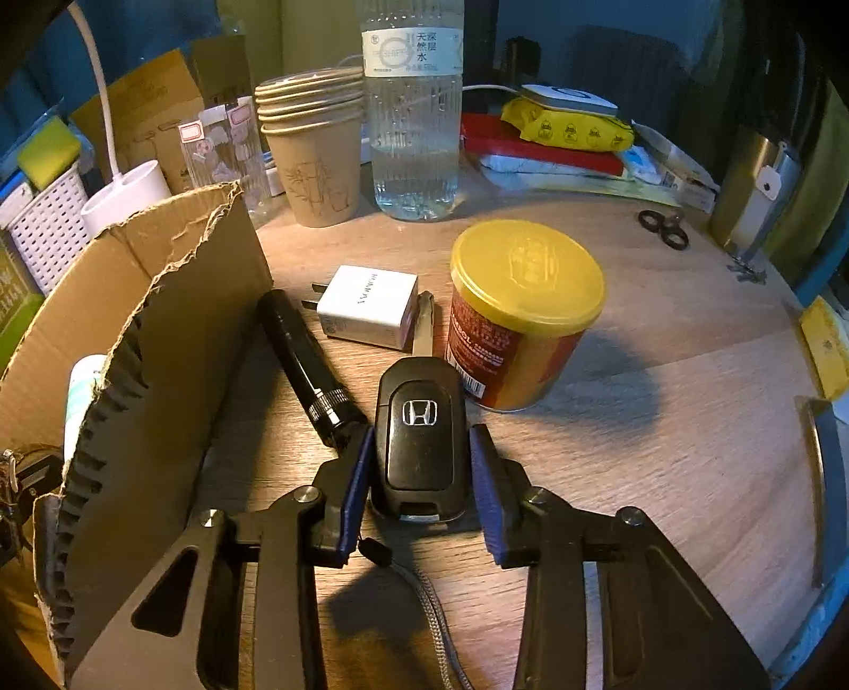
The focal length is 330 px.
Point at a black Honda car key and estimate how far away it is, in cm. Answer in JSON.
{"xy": [419, 430], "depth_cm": 11.5}
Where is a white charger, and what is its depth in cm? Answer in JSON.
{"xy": [366, 305], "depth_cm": 14.7}
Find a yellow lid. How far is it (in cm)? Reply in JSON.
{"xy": [520, 313], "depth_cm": 9.1}
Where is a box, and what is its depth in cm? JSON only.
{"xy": [159, 298], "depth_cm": 8.1}
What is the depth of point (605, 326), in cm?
16.8
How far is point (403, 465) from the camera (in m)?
0.108
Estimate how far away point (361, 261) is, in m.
0.199
